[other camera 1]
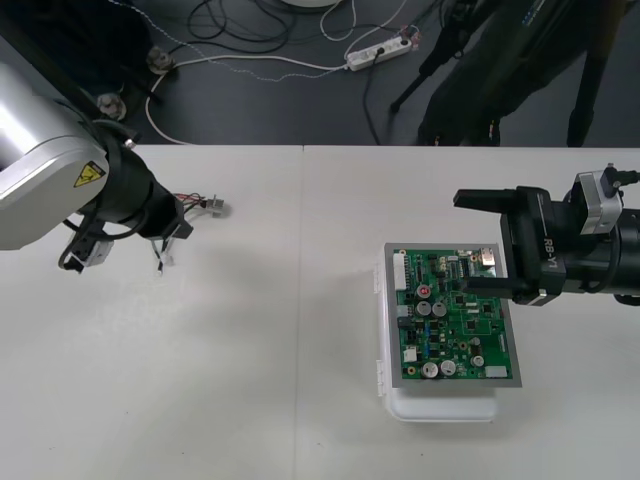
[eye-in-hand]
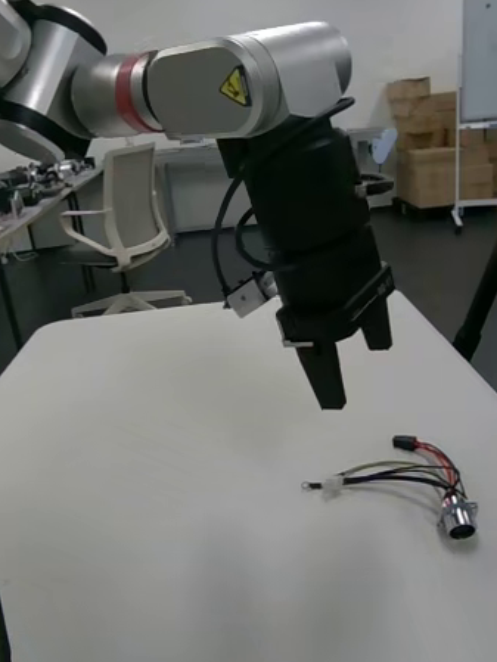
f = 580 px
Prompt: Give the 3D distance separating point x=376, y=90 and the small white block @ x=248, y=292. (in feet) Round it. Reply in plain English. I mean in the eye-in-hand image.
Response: As the crow flies, point x=376, y=90 to the small white block @ x=248, y=292 is 15ft.

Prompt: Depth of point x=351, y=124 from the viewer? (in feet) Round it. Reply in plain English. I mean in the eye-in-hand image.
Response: Relative to the camera, point x=351, y=124 sits at a depth of 16ft.

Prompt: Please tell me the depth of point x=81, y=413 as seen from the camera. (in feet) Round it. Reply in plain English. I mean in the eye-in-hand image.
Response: The camera sees point x=81, y=413 at a depth of 3ft.

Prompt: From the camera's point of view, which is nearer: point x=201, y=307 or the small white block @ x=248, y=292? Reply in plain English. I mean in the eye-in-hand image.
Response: Between point x=201, y=307 and the small white block @ x=248, y=292, the one closer to the camera is the small white block @ x=248, y=292.

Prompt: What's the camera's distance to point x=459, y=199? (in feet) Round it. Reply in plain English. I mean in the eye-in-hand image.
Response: Along the camera's viewing axis, point x=459, y=199 is 15ft out.

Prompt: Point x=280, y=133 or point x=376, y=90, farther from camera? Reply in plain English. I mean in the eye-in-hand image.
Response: As for point x=280, y=133 and point x=376, y=90, the farther away is point x=376, y=90.

